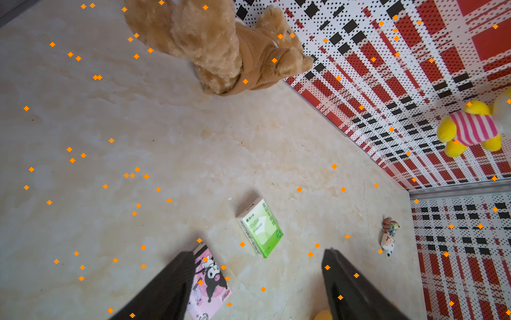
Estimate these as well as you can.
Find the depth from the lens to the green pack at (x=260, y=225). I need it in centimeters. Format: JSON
{"value_cm": 29.0}
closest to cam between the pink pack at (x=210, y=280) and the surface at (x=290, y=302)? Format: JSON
{"value": "pink pack at (x=210, y=280)"}
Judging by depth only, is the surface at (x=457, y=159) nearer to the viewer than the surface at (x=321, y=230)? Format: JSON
{"value": false}
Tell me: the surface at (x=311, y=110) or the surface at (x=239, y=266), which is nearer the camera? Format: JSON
{"value": "surface at (x=239, y=266)"}
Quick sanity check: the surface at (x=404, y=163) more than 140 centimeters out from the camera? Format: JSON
{"value": false}
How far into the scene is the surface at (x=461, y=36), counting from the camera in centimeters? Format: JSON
{"value_cm": 34.2}
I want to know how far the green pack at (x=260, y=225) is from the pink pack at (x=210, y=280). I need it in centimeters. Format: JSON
{"value_cm": 9.9}
